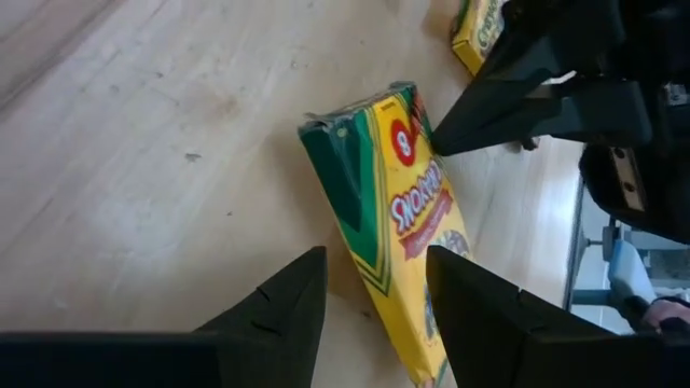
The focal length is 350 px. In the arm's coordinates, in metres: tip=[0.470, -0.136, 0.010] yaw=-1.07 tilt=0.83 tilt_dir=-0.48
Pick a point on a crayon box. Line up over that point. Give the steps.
Crayon box: at (394, 205)
Where the gripper would land: (377, 257)
Error right in the picture ≈ 0.009 m
Error up in the picture ≈ 0.017 m
Picture right, in the arm's axes = (cos(yaw), sin(yaw)) = (cos(-1.07), sin(-1.07)) = (0.480, -0.877)
Picture up, in the arm's axes = (-sin(yaw), cos(yaw)) = (0.877, 0.480)
Move = error right × picture right + error up × picture up = 0.009 × (0.480, -0.877) + 0.017 × (0.877, 0.480) = (0.019, 0.000) m
New position = tip + move = (0.470, -0.136) + (0.019, 0.000) = (0.489, -0.136) m
Length of the move = √(0.019² + 0.000²) = 0.019 m
Lined up before the move (within 0.02 m)? 0.019 < 0.02, so yes
